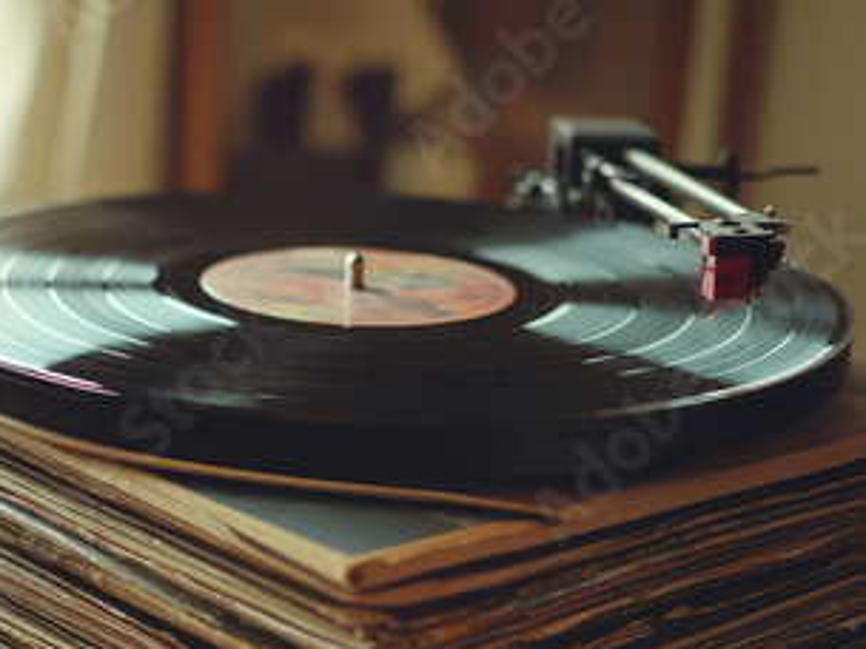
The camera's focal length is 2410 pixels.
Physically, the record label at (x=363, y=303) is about 4.0 inches in length.
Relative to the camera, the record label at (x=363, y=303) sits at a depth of 30.4 inches.
